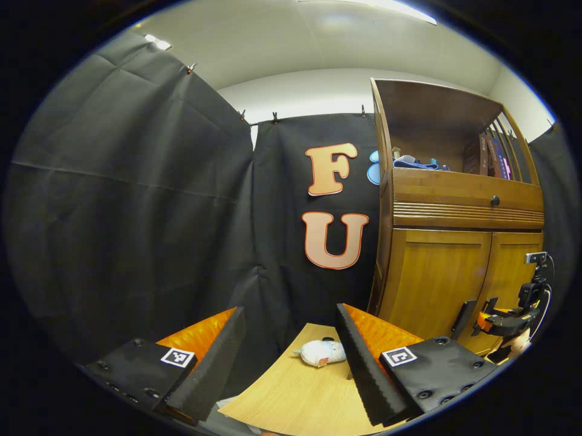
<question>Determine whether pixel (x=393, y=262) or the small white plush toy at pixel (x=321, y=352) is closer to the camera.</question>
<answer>The nearer one is pixel (x=393, y=262).</answer>
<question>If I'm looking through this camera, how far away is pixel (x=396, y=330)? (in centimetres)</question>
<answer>Roughly 9.2 cm.</answer>
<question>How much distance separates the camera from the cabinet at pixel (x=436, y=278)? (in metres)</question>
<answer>0.341 m or so.</answer>
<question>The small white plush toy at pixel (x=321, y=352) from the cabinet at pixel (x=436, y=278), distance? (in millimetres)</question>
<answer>My estimate is 483 mm.</answer>
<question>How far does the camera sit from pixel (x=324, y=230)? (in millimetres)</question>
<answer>It's 961 mm away.</answer>
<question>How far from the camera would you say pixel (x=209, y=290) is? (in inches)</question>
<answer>Estimated at 28.4 in.</answer>
